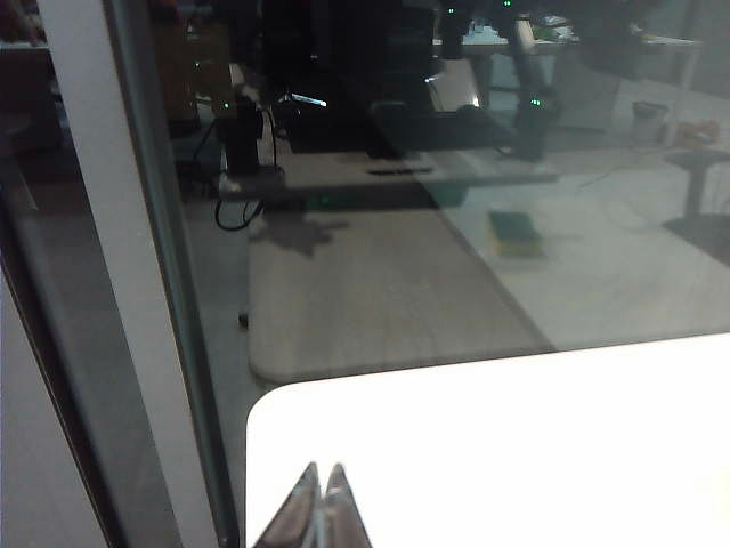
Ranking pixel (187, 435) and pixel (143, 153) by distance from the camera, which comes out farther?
pixel (187, 435)
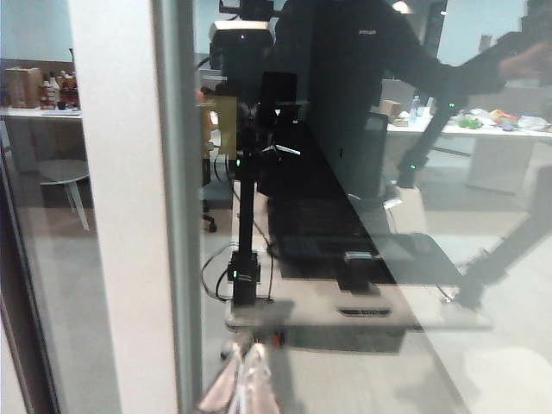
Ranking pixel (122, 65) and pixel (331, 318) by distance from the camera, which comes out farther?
pixel (331, 318)
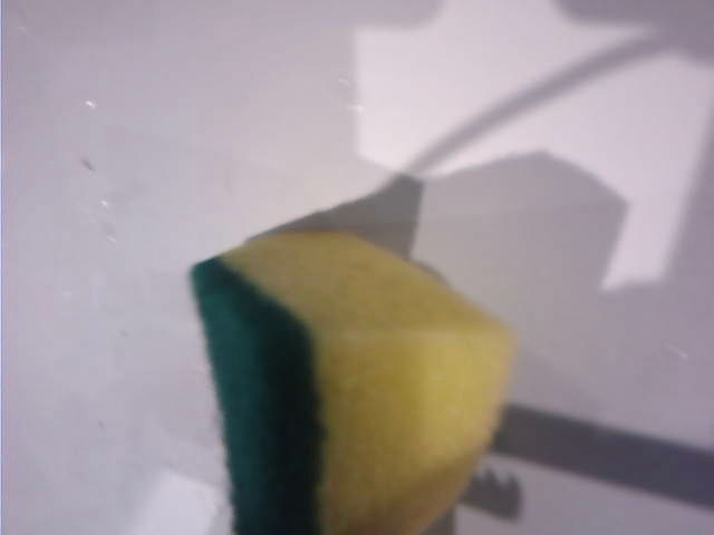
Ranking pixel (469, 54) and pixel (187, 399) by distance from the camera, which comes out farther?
pixel (187, 399)
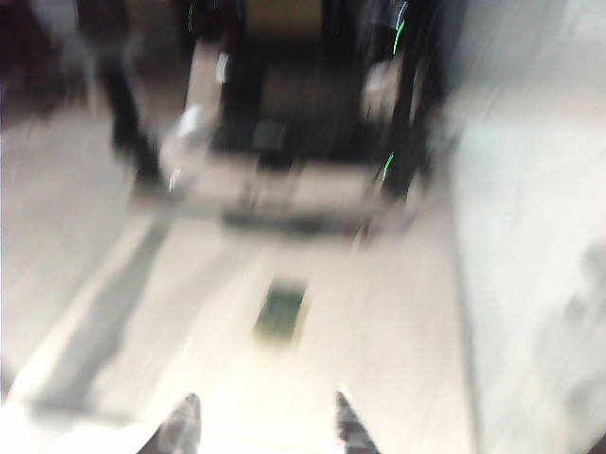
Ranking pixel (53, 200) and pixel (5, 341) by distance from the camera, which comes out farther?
pixel (53, 200)
